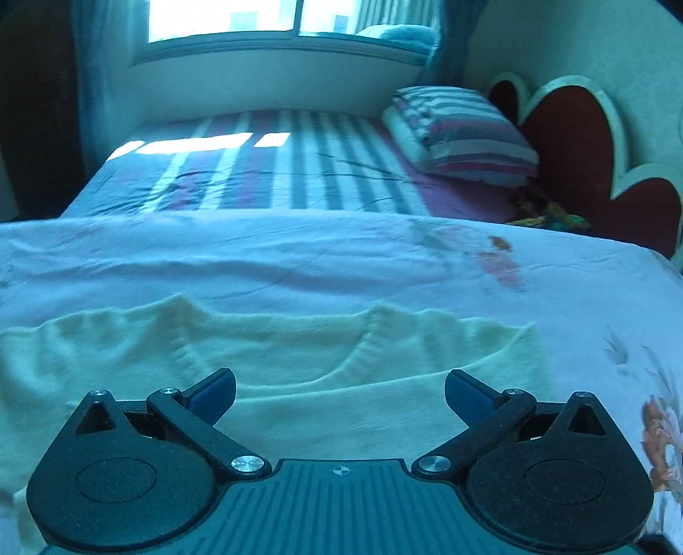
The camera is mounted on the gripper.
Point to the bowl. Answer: This photo doesn't show any bowl.
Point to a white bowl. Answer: I can't spot any white bowl.
Which is nearer in depth, pixel (124, 366) or the white floral bedspread at (299, 261)? Tell me briefly. Answer: Going with pixel (124, 366).
Estimate how far pixel (268, 318) lies from pixel (201, 195) in the physical scene. Tell me briefly. Answer: 30.9 inches
